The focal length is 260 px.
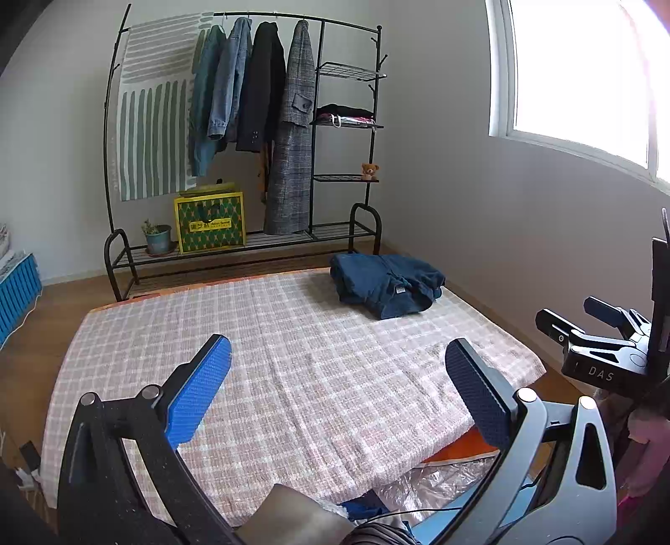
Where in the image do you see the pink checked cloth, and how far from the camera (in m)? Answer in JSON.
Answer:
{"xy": [272, 356], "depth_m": 0.483}

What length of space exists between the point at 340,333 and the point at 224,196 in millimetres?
838

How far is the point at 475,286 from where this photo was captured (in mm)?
1225

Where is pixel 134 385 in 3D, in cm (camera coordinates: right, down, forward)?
(-39.6, 23.2, 35.3)

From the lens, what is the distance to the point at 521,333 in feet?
3.16

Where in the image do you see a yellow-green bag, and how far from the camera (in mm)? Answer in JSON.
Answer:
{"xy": [210, 222], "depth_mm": 1065}

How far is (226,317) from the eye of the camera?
584 mm

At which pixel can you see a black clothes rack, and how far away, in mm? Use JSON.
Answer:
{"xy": [312, 154], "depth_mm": 1133}

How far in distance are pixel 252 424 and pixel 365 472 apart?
189 millimetres

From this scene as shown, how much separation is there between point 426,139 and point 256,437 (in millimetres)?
1624

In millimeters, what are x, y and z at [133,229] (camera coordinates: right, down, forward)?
(-1157, -219, 1134)

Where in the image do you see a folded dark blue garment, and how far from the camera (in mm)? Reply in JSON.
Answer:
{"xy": [387, 285], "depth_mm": 662}

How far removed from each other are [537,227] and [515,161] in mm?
322

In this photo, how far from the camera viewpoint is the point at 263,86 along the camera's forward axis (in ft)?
2.62

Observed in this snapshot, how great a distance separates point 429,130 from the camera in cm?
133.5

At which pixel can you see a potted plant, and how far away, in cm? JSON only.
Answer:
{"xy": [158, 239], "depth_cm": 99.1}

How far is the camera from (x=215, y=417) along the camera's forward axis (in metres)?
0.34

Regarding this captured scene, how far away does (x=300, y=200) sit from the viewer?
113.1 cm

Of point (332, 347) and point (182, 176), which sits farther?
point (182, 176)

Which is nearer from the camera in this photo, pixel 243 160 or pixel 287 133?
pixel 287 133

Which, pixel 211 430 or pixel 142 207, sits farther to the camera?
pixel 142 207

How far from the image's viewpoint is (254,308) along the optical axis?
0.63m
